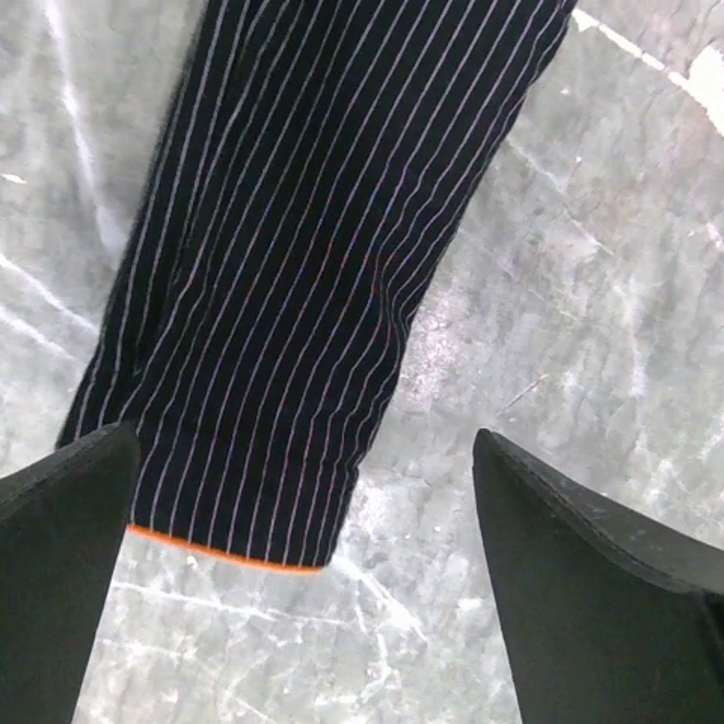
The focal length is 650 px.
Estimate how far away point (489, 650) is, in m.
0.24
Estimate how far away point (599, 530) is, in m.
0.09
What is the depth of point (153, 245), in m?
0.18
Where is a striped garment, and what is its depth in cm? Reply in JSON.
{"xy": [347, 104], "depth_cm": 17.7}
